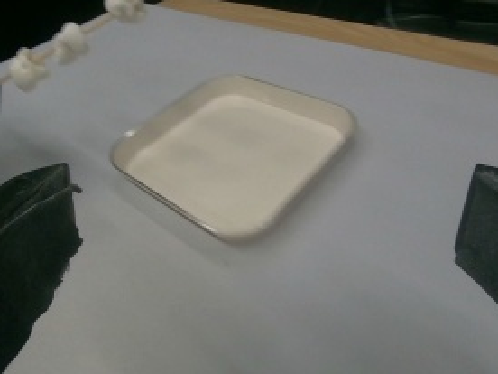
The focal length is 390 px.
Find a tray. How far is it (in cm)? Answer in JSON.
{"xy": [231, 150], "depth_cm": 31.2}
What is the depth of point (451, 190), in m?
0.251
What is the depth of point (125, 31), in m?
0.544
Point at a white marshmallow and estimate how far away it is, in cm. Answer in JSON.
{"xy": [123, 4], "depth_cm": 23.1}
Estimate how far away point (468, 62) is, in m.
0.393
